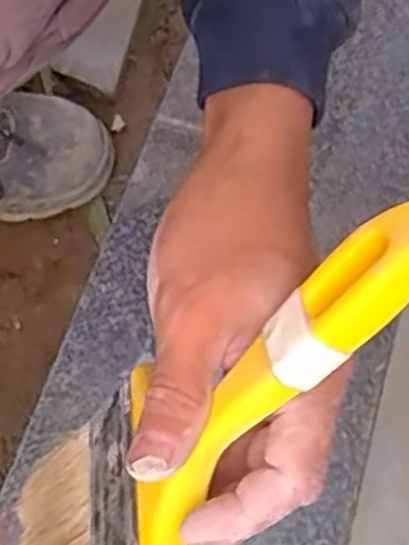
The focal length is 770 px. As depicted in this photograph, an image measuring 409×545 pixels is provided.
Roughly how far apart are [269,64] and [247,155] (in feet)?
0.12

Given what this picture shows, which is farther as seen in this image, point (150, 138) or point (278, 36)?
point (150, 138)

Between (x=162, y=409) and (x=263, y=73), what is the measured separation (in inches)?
4.84

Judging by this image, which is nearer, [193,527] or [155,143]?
[193,527]

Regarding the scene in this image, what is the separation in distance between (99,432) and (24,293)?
35.8cm

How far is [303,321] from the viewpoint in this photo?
22.0cm

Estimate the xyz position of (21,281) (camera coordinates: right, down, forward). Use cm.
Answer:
(-15.6, 0.8, 64.6)

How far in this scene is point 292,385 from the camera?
227 mm

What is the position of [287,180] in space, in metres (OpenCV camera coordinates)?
(0.029, -0.032, 0.268)

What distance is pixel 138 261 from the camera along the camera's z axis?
538 mm

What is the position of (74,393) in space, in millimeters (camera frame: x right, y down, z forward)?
(-85, 79, 496)

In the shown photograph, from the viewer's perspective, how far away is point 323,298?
0.715 feet

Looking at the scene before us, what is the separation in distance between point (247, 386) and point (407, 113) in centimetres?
42.2

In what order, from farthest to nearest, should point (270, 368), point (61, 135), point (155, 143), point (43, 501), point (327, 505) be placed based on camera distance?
point (61, 135), point (155, 143), point (327, 505), point (43, 501), point (270, 368)

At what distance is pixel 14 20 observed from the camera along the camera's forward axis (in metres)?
0.30

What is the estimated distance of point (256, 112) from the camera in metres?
0.27

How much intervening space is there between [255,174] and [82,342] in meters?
0.28

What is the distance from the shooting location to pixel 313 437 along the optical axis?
23.7 cm

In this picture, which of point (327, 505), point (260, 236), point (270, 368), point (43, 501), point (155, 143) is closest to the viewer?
point (270, 368)

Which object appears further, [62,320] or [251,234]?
[62,320]

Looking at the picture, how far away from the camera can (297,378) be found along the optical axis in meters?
0.23

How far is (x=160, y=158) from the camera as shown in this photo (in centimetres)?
56.7

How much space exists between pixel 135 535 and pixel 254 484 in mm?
46
